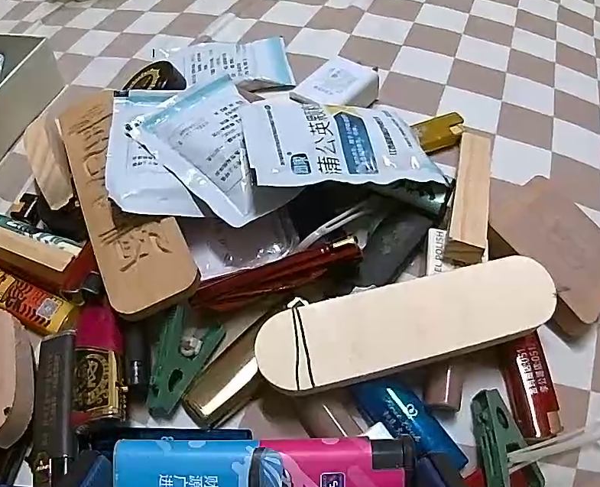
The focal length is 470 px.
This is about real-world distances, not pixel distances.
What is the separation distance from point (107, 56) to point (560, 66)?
368mm

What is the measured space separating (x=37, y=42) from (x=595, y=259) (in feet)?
1.313

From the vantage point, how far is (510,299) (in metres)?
0.190

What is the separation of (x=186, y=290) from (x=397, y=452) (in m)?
0.122

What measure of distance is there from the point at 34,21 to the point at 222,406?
0.451m

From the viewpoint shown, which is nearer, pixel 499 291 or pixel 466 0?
pixel 499 291

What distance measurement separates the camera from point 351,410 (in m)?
0.189

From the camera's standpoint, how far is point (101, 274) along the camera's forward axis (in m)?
0.205

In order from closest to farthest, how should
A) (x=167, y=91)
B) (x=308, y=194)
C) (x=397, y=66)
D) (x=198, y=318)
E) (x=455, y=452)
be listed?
(x=455, y=452) < (x=198, y=318) < (x=308, y=194) < (x=167, y=91) < (x=397, y=66)

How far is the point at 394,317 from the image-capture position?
18.8cm

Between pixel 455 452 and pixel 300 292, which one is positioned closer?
pixel 455 452

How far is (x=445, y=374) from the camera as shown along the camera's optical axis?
0.634 feet

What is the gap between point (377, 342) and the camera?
0.184m

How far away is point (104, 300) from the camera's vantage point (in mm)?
212

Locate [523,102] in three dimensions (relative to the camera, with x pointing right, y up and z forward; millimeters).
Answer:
(157, 105, 299)

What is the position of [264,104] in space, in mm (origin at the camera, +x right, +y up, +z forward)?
(-18, 77, 252)

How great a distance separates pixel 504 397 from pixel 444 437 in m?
0.038

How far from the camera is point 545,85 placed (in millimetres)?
311

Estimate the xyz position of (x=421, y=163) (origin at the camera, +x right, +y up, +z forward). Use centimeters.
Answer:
(6.1, 4.2, 23.2)

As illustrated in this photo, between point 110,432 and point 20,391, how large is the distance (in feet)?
0.163

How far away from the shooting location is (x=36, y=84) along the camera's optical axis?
306 millimetres

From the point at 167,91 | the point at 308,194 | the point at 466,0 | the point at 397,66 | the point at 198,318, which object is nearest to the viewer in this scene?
the point at 198,318

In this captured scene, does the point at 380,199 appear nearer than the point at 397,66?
Yes
